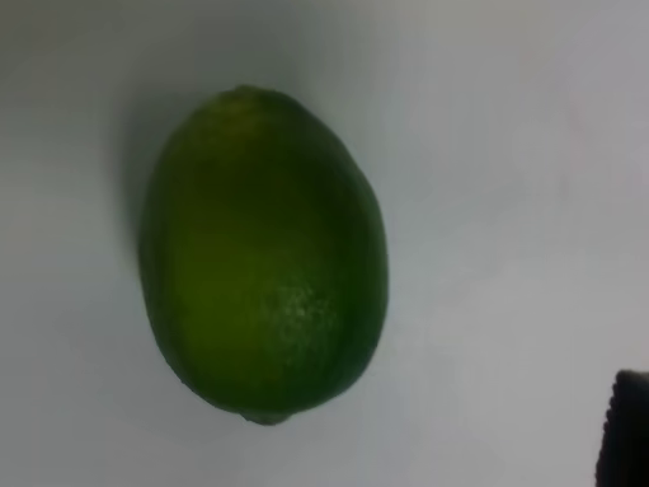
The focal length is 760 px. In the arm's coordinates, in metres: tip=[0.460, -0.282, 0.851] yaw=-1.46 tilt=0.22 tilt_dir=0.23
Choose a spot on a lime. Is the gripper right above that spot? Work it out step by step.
Lime: at (264, 253)
Where the gripper would land: (299, 341)
Offset right in the picture: about -0.007 m
Offset up in the picture: about 0.020 m
Picture right, in the arm's axes = (cos(yaw), sin(yaw)) = (cos(-1.46), sin(-1.46)) = (0.111, -0.994)
Picture up, in the arm's axes = (-sin(yaw), cos(yaw)) = (0.994, 0.111)
Move = offset right * picture right + offset up * picture up = -0.007 * (0.111, -0.994) + 0.020 * (0.994, 0.111) = (0.019, 0.009) m
New position = tip + move = (0.460, -0.282) + (0.019, 0.009) = (0.479, -0.273) m
Length of the move = sqrt(0.019^2 + 0.009^2) = 0.021 m
Lined up (within 0.02 m)? 0.021 >= 0.02, so no
